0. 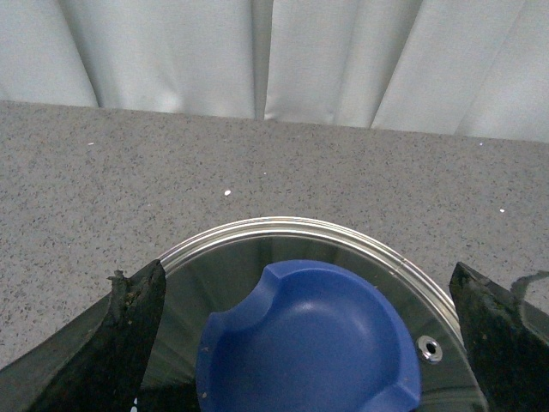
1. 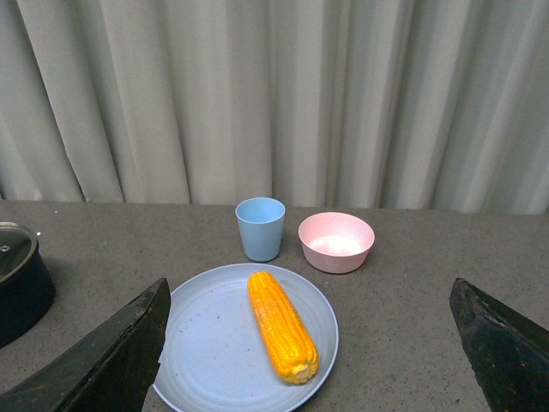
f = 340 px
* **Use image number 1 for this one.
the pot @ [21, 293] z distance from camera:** 42.8 cm.
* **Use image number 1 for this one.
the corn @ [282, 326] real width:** 5.0 cm.
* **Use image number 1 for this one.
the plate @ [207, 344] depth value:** 41.1 cm.
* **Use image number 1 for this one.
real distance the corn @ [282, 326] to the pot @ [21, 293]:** 33.3 cm.
